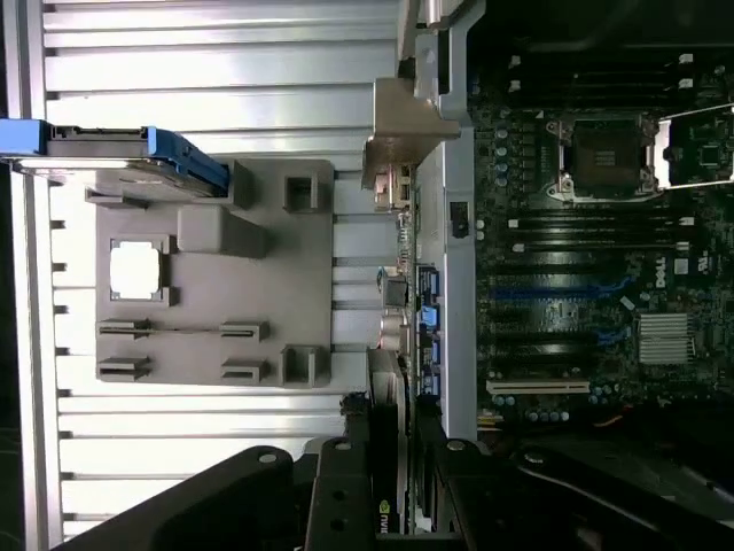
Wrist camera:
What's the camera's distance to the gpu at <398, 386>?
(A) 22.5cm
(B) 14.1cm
B
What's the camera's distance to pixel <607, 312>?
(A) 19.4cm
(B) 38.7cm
B
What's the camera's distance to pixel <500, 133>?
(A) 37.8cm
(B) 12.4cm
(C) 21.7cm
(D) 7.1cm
A
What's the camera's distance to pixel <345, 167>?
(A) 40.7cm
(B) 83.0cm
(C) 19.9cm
A
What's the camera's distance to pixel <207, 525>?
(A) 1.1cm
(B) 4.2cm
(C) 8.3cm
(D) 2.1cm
C
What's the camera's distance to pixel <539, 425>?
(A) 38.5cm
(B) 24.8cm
A
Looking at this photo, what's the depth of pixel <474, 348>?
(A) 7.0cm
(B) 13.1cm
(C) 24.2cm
C
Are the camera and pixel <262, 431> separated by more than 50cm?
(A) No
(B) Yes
A
